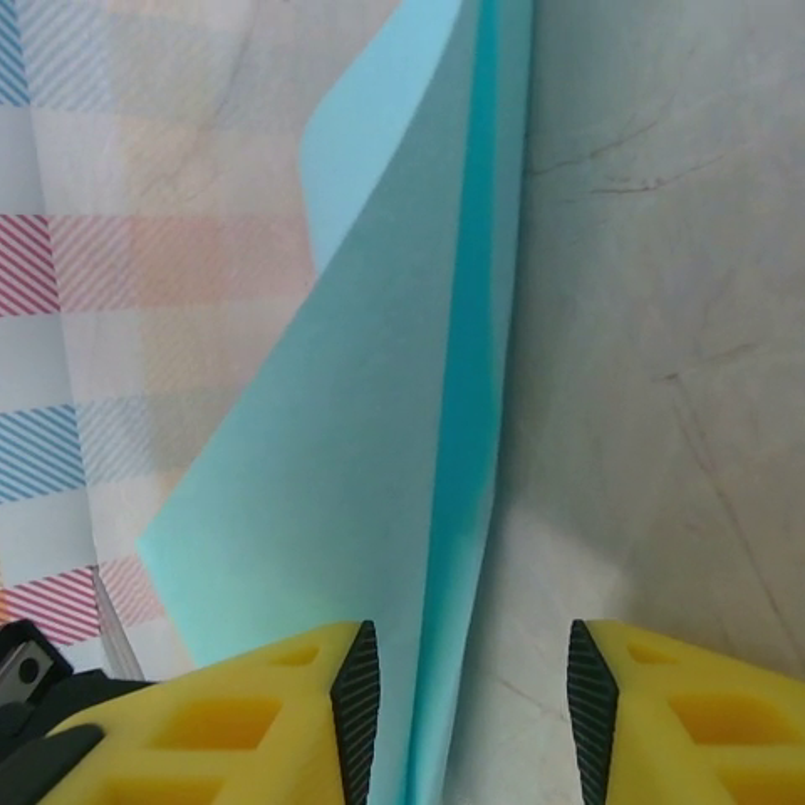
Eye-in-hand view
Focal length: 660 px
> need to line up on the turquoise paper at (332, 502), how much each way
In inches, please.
left by 1.0 / up by 0.2
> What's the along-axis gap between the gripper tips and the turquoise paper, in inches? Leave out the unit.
1.2
